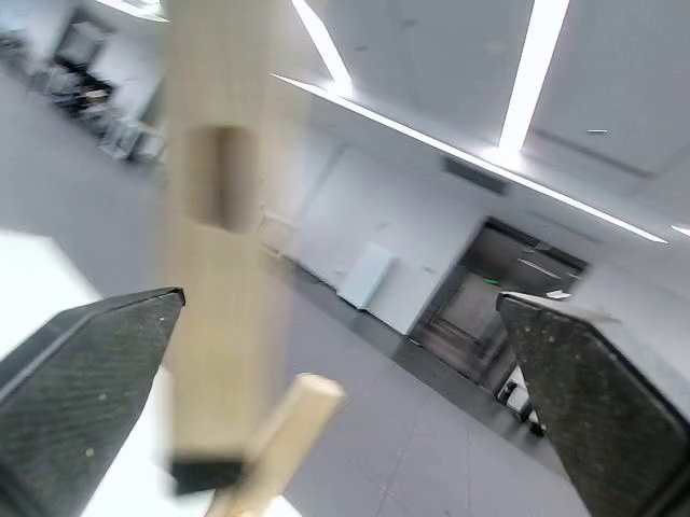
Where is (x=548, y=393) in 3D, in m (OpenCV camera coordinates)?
(0.046, 0.027, 0.074)

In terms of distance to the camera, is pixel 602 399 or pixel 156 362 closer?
pixel 602 399

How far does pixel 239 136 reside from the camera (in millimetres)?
108

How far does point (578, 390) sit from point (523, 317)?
0.021 meters

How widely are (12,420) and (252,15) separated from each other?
0.384ft

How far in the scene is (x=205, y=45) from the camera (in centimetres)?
10.1

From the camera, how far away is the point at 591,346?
0.061 m

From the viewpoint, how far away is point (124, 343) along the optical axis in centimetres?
7.1

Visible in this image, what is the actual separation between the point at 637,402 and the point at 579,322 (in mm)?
17

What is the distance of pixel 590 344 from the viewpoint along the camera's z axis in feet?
0.200

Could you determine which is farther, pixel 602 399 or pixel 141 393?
pixel 141 393

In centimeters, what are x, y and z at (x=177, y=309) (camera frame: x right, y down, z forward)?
(-4.8, 1.0, 9.4)

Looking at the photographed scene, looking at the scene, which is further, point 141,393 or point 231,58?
point 231,58

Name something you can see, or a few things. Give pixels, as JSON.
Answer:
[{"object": "dark doorway", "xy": [485, 291]}]

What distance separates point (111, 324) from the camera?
67mm

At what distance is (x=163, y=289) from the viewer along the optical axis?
0.093 metres

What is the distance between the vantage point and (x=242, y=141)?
0.109m
